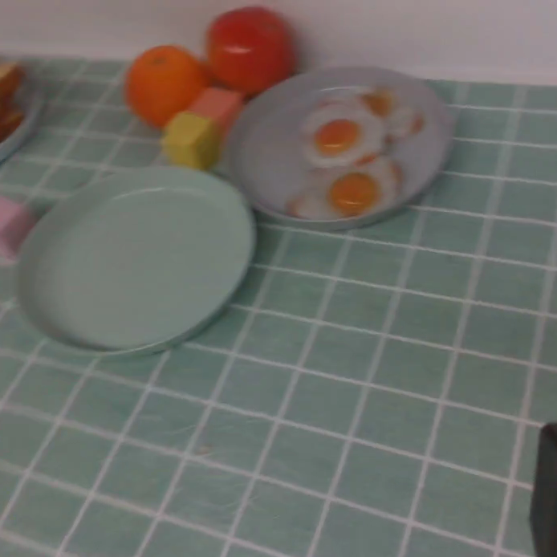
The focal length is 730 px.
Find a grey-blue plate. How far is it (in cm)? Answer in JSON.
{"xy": [266, 167], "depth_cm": 61.1}
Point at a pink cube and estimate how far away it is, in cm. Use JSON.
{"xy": [2, 221], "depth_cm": 58.4}
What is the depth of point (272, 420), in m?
0.47
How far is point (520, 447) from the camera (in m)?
0.43
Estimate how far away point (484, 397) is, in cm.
45.4
